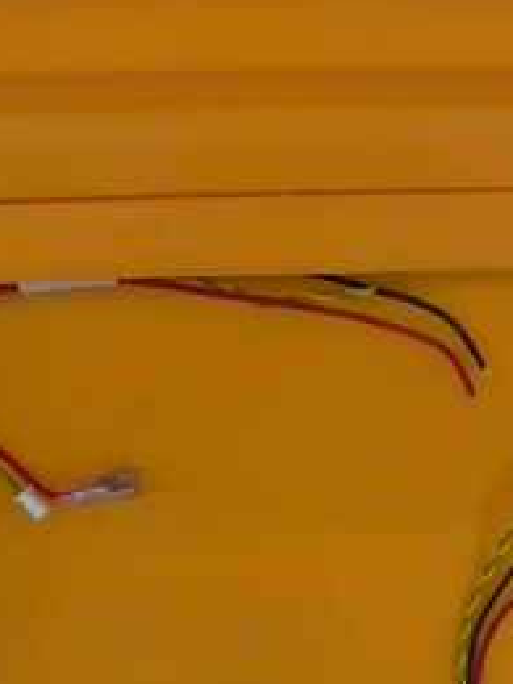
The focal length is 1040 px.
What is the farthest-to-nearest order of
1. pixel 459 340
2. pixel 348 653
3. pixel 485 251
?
pixel 348 653 → pixel 459 340 → pixel 485 251

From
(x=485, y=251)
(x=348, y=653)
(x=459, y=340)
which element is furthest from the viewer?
(x=348, y=653)

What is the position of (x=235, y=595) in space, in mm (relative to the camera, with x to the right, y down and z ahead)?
(-6, 72, 289)

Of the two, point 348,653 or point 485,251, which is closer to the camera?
point 485,251

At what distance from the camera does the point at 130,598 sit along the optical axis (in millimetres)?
289

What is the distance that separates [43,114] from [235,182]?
37mm

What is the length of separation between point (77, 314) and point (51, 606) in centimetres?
8.4

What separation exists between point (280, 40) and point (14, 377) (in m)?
0.106

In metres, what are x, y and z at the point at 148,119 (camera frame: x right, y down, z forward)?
(-0.019, -0.040, 0.194)

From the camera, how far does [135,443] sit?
10.91 inches

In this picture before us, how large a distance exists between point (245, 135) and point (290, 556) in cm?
13.4

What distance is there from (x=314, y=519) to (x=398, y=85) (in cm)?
11.7

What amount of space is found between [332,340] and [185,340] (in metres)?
0.038

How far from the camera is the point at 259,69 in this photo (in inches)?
9.95

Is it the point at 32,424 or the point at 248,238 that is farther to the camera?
the point at 32,424

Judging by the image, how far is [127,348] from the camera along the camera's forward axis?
10.65 inches

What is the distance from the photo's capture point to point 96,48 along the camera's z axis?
9.92 inches

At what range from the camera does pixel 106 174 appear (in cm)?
19.7

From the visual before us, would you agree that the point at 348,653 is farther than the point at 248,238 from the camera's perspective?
Yes

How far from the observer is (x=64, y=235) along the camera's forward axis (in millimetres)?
199

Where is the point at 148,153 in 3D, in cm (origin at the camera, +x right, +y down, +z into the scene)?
(-1.9, -3.4, 19.5)

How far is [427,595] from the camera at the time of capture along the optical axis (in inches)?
11.37

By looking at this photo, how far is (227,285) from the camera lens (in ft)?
0.871
